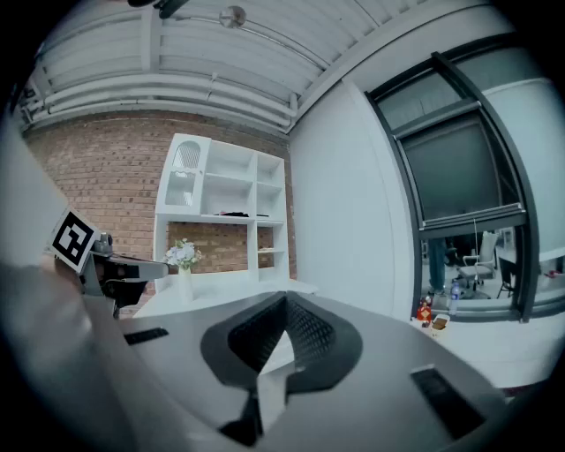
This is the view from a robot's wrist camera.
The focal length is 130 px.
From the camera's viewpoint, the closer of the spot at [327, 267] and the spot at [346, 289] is the spot at [346, 289].
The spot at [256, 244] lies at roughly 99.6 centimetres from the camera.
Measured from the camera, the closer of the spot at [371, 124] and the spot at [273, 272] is the spot at [371, 124].
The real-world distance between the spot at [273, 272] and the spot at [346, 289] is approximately 65.3 centimetres.
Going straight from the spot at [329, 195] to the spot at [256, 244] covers 76.1 centimetres.
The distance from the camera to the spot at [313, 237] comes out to 129.0 centimetres.
